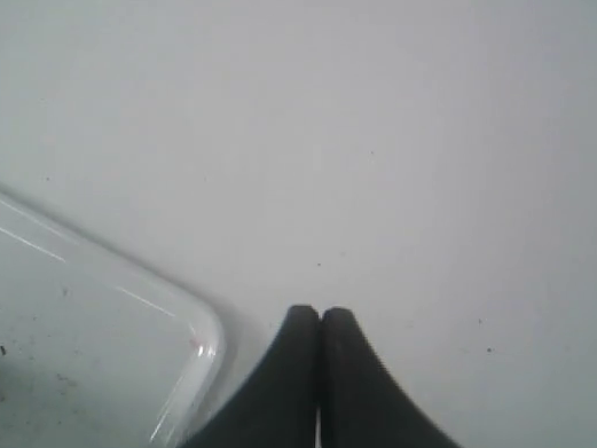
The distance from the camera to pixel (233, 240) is 39 cm.
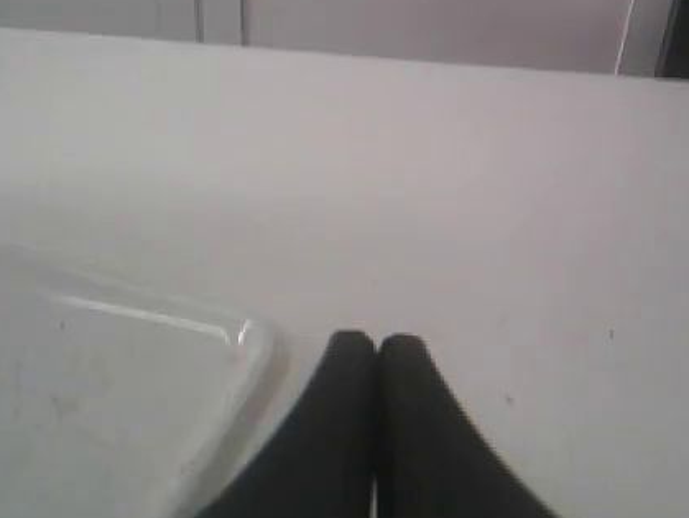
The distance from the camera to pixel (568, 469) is 35 cm.
